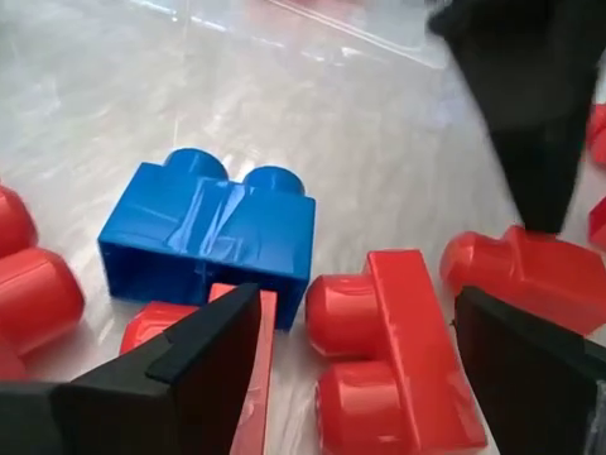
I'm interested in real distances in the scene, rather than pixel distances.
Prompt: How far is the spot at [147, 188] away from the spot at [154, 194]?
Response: 0.004 m

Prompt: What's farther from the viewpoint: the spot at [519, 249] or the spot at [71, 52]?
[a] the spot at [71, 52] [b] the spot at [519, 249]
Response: [a]

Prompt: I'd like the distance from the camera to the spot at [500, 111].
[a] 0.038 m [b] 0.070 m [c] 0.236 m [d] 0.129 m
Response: [d]

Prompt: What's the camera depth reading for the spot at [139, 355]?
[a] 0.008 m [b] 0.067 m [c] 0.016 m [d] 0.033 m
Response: [b]

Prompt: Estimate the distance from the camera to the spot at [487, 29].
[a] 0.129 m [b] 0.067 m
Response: [a]

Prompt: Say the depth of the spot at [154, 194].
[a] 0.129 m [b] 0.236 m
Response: [a]

